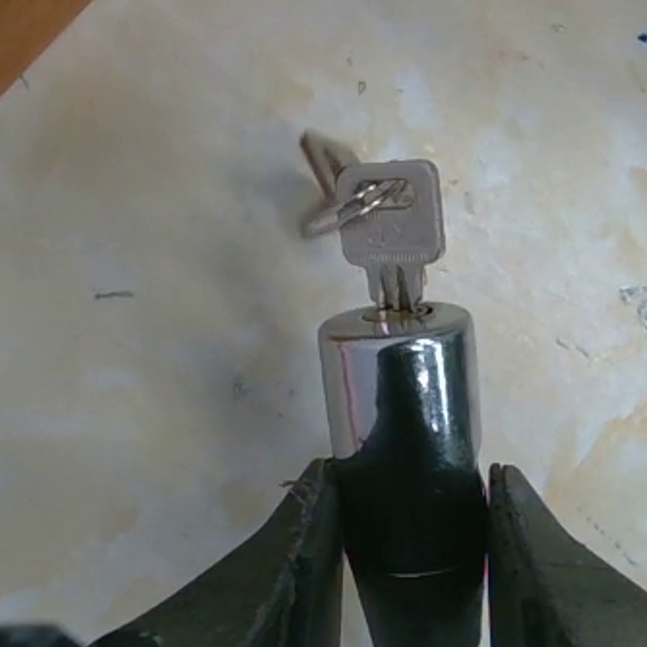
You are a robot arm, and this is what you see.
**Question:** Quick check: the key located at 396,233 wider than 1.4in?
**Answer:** no

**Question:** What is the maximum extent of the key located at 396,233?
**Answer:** 0.9in

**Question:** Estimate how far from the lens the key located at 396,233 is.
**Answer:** 5.2in

